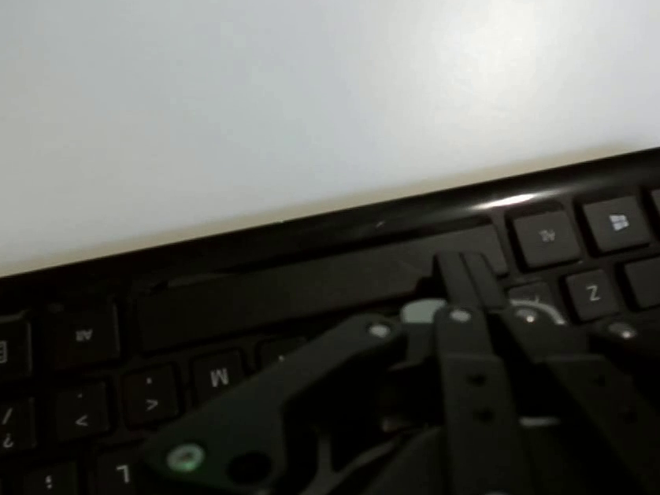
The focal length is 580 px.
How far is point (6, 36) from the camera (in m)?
0.206
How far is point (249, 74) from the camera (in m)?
0.208
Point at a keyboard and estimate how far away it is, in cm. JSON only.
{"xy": [16, 374], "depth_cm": 16.0}
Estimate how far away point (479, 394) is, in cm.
9.3
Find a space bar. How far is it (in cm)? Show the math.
Pixel: (218, 307)
Edges: (138, 324), (500, 247)
Apparent span = sqrt((500 - 138)**2 + (324 - 247)**2) = 370 px
Physical span ~ 11.0 cm
Depth = focal length * physical span / apparent span = 580 * 11.0 / 370 = 17.2 cm
